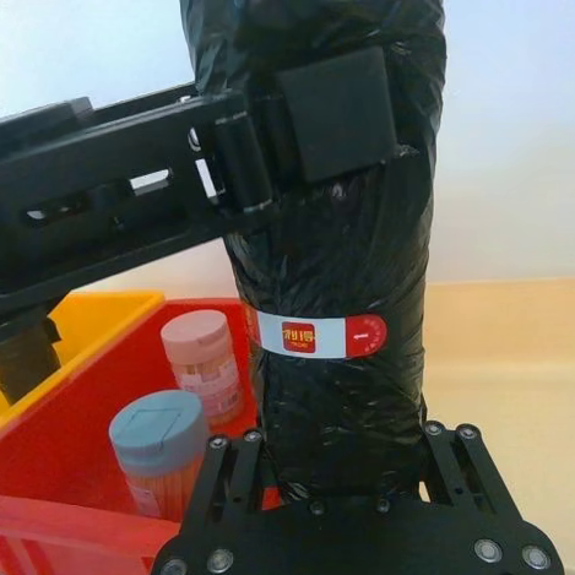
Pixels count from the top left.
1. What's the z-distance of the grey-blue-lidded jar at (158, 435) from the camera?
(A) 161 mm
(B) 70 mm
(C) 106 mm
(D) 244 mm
D
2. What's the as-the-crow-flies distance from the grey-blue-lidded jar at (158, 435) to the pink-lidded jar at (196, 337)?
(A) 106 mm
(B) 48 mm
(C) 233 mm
A
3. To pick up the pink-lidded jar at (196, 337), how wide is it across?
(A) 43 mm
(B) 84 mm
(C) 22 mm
A
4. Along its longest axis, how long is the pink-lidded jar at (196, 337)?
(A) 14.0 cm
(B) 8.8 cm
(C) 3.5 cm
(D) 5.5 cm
B
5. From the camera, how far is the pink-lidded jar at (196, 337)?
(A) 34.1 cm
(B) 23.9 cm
A
